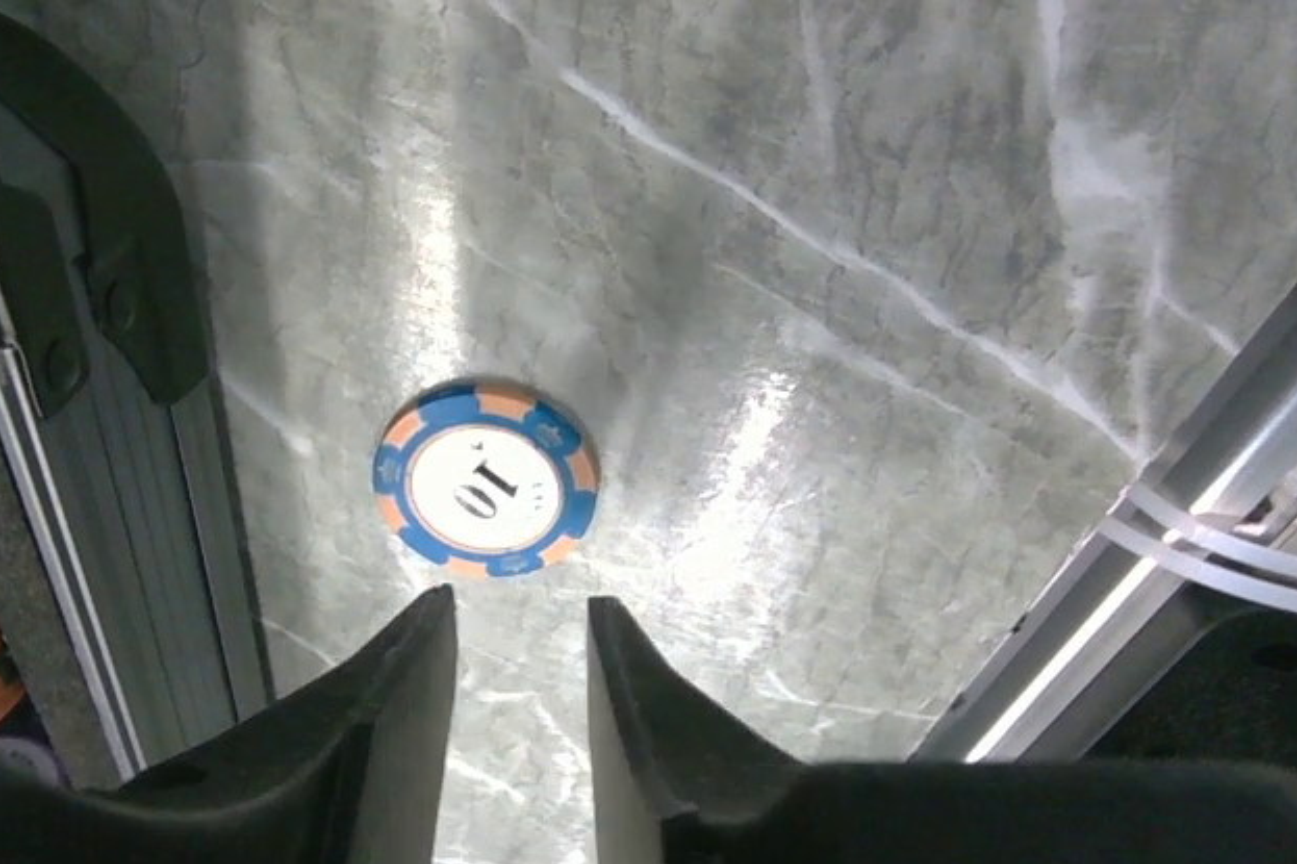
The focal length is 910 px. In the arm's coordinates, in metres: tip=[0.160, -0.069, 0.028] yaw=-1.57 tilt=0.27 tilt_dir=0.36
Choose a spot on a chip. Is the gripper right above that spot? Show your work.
Chip: pixel (488, 473)
Where the gripper would land: (531, 532)
Gap right in the picture: about -0.008 m
Gap up in the picture: about 0.013 m
Picture right, in the arm's axes = (cos(yaw), sin(yaw)) = (cos(-1.57), sin(-1.57)) = (0.001, -1.000)
Picture up, in the arm's axes = (-sin(yaw), cos(yaw)) = (1.000, 0.001)
Move = gap right * picture right + gap up * picture up = -0.008 * (0.001, -1.000) + 0.013 * (1.000, 0.001) = (0.013, 0.008) m
Target = tip + move = (0.160, -0.069) + (0.013, 0.008) = (0.173, -0.061) m
Length of the move = sqrt(0.013^2 + 0.008^2) = 0.015 m
Lined up (within 0.02 m)? 0.015 < 0.02, so yes
